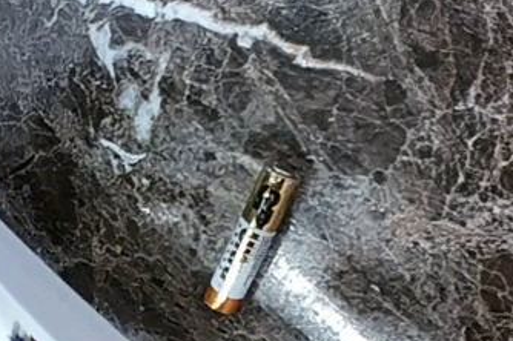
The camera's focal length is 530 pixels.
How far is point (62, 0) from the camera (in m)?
0.17
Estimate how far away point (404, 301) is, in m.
0.12
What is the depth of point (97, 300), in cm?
17.7
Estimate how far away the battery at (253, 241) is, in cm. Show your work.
Real span: about 1.0 cm
Edges: (233, 233), (270, 249)
Span in the image = sqrt((270 - 233)^2 + (249 - 233)^2) = 40 px
Depth = focal length * real span / span in the image = 530 * 1.0 / 40 = 13.2 cm
